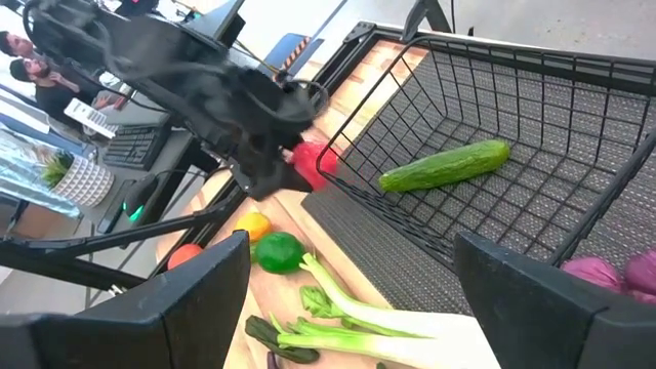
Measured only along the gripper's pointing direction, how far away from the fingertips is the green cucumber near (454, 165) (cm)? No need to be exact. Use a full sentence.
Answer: Along the tool axis, the green cucumber near (454, 165) sits beyond the tool tip by 31 cm.
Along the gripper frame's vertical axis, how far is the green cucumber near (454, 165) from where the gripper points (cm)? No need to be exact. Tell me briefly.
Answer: Go 7 cm down.
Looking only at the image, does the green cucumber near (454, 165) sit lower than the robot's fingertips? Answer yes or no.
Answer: No.
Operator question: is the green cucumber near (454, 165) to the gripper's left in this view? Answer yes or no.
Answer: no
